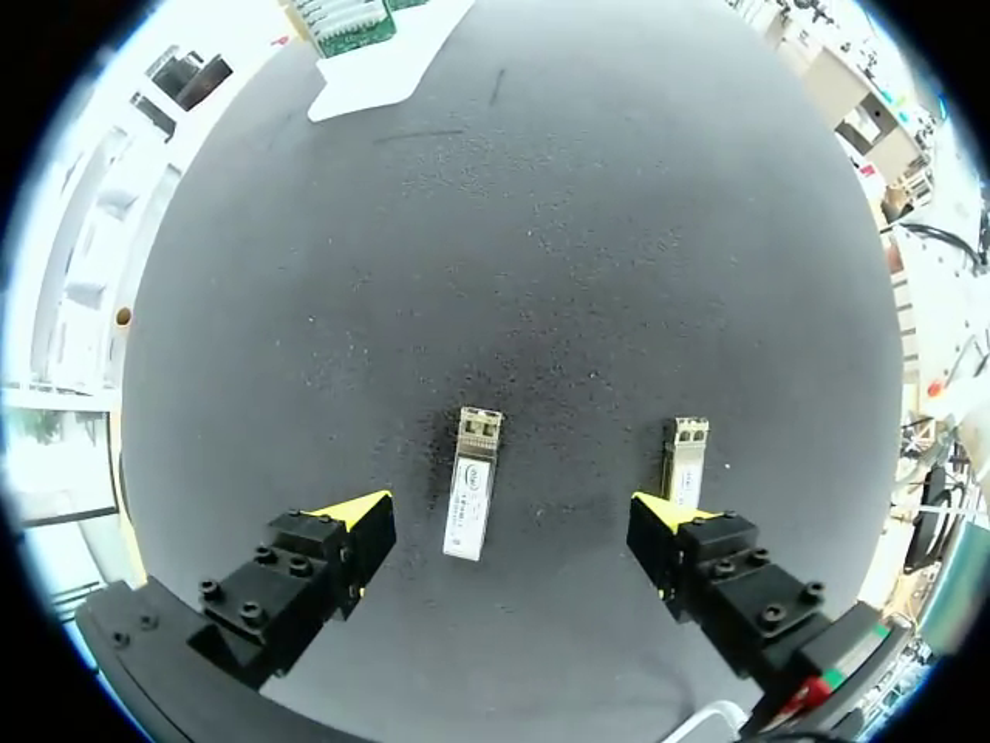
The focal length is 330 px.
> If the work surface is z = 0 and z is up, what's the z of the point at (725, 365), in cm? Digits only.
0.0
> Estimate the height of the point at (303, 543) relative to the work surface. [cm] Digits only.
6.0
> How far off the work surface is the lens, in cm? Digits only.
11.9
